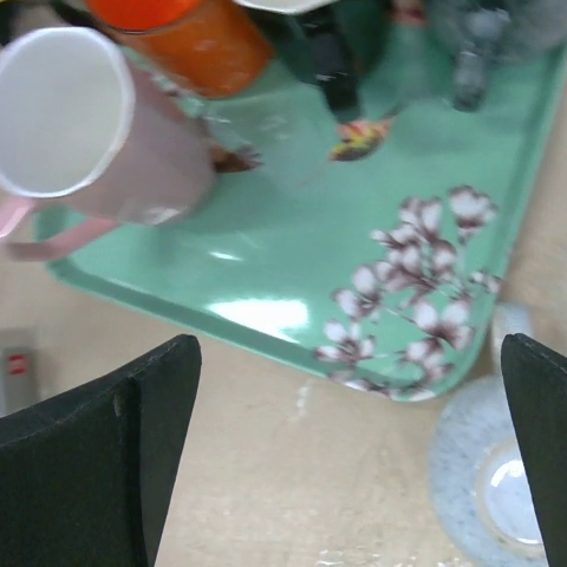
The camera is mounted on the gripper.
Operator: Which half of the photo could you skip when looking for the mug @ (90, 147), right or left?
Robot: right
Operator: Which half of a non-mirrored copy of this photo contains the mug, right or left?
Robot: left
